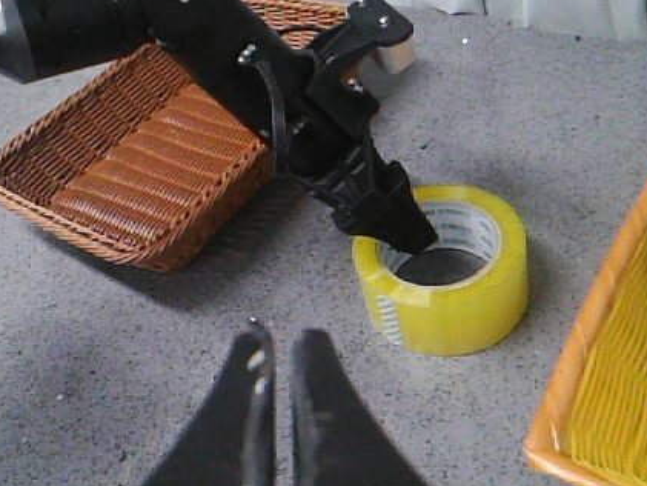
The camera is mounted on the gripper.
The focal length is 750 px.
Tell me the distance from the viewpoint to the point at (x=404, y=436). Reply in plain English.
The range from the camera to the point at (x=404, y=436) is 18.3 in.
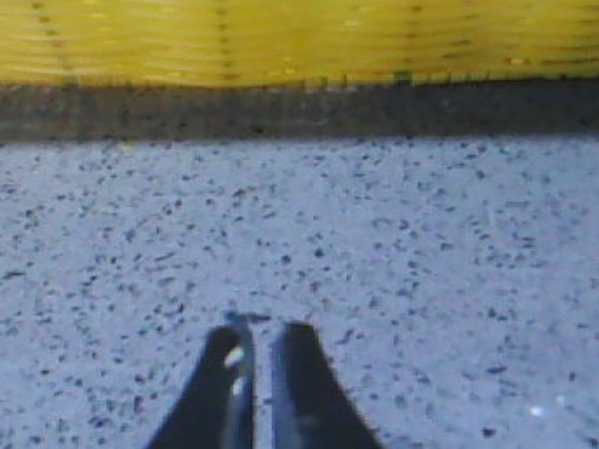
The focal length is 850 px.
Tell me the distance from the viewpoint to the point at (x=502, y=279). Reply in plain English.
The range from the camera to the point at (x=502, y=279) is 7.3 in.
